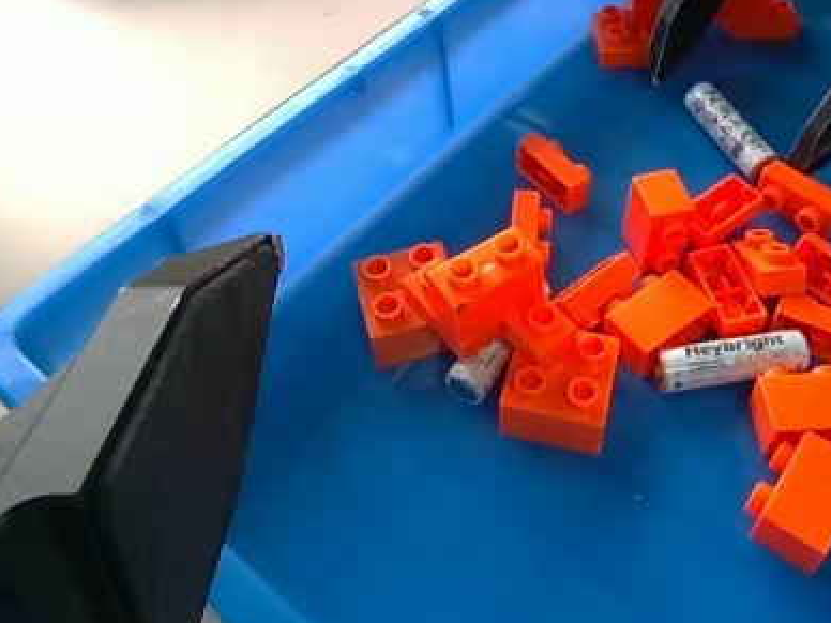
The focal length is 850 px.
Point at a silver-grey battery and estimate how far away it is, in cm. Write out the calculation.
Location: (716, 362)
Opposite edges: (658, 372), (808, 348)
Size in pixels = √((808 − 658)² + (372 − 348)²) = 152 px
True size ≈ 4.4 cm
Distance from the camera = focal length × true size ÷ size in pixels = 850 × 4.4 ÷ 152 = 24.6 cm
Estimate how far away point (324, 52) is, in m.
0.357
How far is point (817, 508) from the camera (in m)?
0.207
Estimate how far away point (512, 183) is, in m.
0.301
